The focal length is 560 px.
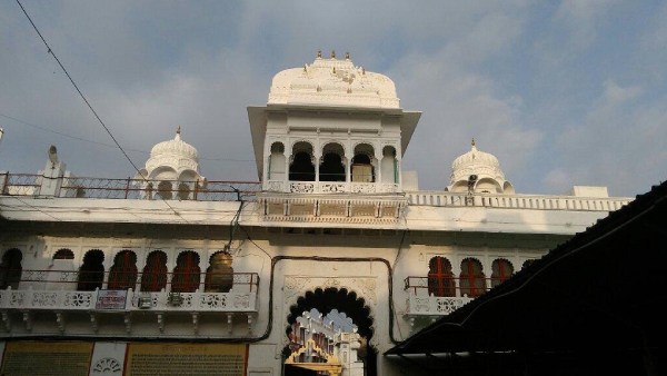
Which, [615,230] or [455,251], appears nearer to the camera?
[615,230]

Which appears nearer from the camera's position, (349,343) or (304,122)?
(304,122)

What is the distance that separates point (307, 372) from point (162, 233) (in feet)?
83.5

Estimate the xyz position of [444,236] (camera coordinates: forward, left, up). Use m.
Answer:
(17.16, -3.42, -1.49)

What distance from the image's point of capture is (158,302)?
15.4 metres

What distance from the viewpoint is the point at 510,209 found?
17484 millimetres

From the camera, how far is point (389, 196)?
643 inches

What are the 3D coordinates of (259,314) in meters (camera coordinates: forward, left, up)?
(15.94, 2.12, -3.62)

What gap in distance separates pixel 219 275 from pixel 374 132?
6529mm

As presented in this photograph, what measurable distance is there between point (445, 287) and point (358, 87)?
704cm

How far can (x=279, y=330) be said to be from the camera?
15812 mm

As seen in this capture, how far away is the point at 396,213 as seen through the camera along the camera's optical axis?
656 inches

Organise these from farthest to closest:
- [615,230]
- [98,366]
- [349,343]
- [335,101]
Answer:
[349,343] → [335,101] → [98,366] → [615,230]

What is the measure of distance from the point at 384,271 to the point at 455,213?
289 centimetres

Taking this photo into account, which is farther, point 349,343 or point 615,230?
point 349,343

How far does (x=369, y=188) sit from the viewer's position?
651 inches

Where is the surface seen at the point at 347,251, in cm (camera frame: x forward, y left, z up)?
(1688, -42, -194)

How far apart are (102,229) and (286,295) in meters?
5.90

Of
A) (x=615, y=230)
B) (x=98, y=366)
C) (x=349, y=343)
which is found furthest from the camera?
(x=349, y=343)

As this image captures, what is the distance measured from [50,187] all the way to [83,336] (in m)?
4.79

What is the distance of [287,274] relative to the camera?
16.5 metres

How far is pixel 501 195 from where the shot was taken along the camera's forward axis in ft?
58.3

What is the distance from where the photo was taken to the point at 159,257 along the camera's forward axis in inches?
657
